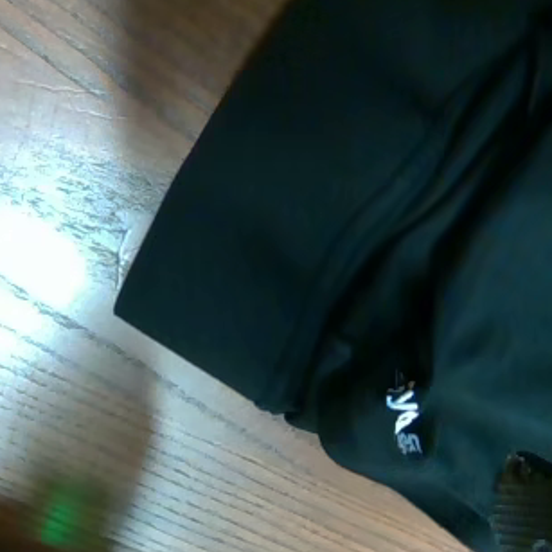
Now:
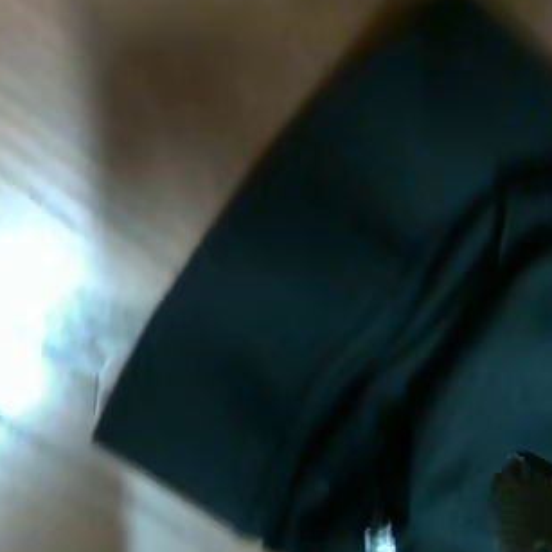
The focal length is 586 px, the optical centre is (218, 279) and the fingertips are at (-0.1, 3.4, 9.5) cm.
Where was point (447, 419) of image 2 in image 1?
[471, 282]
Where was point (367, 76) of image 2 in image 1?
out of view
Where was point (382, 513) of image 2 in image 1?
[403, 374]
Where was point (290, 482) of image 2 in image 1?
[312, 351]
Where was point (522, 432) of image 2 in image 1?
[546, 298]
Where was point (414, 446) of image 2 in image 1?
[436, 313]
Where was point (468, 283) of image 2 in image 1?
[496, 140]
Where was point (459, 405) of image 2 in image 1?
[483, 267]
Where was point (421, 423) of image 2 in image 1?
[443, 290]
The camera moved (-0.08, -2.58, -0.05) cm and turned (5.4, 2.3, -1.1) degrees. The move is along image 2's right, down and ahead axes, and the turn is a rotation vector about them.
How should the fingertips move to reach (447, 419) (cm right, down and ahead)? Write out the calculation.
In image 1: (471, 282)
Lens distortion: small
Corrected for the turn = (471, 282) rotated by (-5.4, -2.3, 1.1) degrees = (444, 342)
Shift in y = 342 - 419 = -77 px
Pixels from centre = 342 - 279 = 63 px
Depth = (focal length · move down - pixels from centre · move ahead) / shift = (586 · (-2.58) - 63 · (-0.05)) / (-77) = (-1511.88 - (-3.15)) / (-77) = -1508.73 / (-77) = 19.6 cm
Right of the camera = (x - centre x) · depth / focal length = (447 - 218) · 19.6 / 586 = 7.7 cm
Down from the camera = (y - centre y) · depth / focal length = (419 - 279) · 19.6 / 586 = 4.7 cm
Offset = (right, down, depth) - fingertips = (7.7, 4.7, 19.6) - (-0.1, 3.4, 9.5) = (7.8, 1.3, 10.1) cm
Between the fingers? no
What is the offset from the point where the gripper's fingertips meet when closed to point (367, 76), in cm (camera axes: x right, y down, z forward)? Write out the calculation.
In image 1: out of view, so can't triangulate
Depth ≈ 18.4 cm
Right of the camera = (x - centre x) · depth / focal length = (367 - 218) · 18.4 / 586 = 4.7 cm
Down from the camera = (y - centre y) · depth / focal length = (76 - 279) · 18.4 / 586 = -6.4 cm
Offset = (right, down, depth) - fingertips = (4.7, -6.4, 18.4) - (-0.1, 3.4, 9.5) = (4.8, -9.8, 8.9) cm
Between the fingers? no
